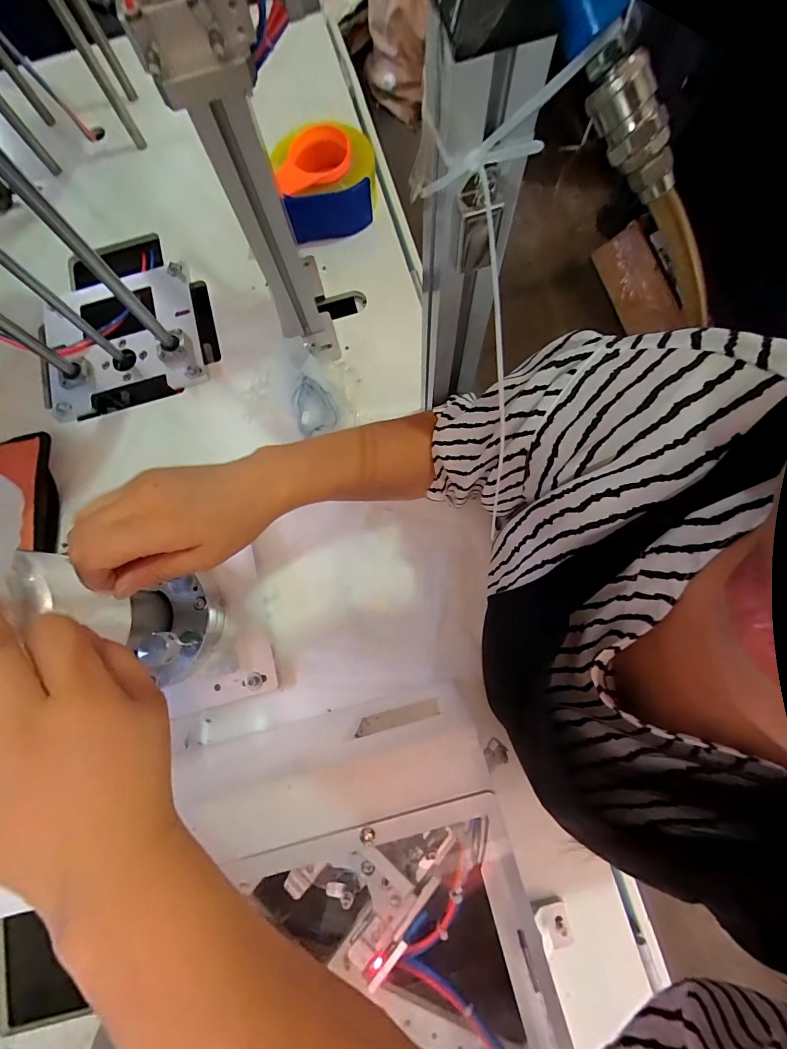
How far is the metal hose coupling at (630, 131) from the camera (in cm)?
17.0
